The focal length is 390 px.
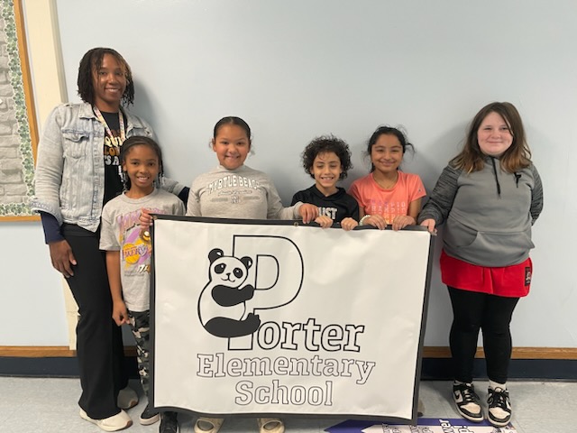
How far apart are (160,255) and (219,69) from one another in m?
0.87

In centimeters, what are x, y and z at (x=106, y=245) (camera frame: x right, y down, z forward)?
(-72, 12, 155)

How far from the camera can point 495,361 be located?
5.79ft

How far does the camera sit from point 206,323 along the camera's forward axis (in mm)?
1514

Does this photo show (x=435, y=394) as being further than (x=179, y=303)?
Yes

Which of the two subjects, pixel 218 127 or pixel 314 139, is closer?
pixel 218 127

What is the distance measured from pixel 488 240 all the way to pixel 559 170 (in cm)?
58

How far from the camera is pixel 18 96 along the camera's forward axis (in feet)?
5.88

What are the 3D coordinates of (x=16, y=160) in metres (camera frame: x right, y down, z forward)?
(-1.29, -0.27, 1.86)

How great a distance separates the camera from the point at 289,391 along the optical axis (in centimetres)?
158

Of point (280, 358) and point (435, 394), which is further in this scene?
point (435, 394)

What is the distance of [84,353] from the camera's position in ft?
5.49

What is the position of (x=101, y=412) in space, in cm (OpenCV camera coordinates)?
(-81, 85, 170)

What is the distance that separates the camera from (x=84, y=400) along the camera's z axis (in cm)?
172

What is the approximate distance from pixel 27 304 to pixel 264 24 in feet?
5.98

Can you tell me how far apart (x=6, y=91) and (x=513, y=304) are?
245cm

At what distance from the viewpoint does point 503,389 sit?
5.81 feet

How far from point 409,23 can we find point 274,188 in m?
0.94

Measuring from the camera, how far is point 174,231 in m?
1.47

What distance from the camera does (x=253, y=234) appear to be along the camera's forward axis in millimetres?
1458

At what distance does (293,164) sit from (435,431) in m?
1.32
